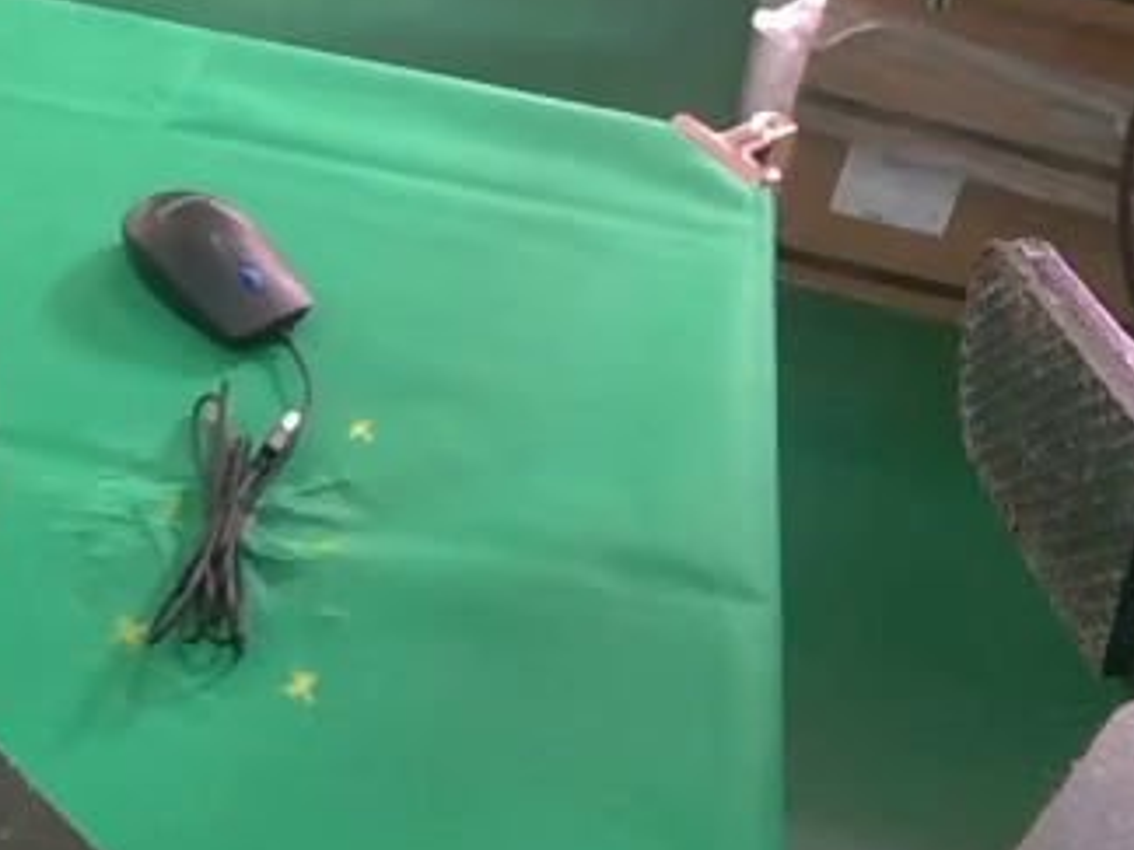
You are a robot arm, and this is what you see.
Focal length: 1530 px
<question>For the shortest reach from an image edge to the mouse, should the arm enter from the left or right edge?</question>
<answer>Left.</answer>
<question>Is the right half of the image free of the mouse?</question>
<answer>Yes.</answer>
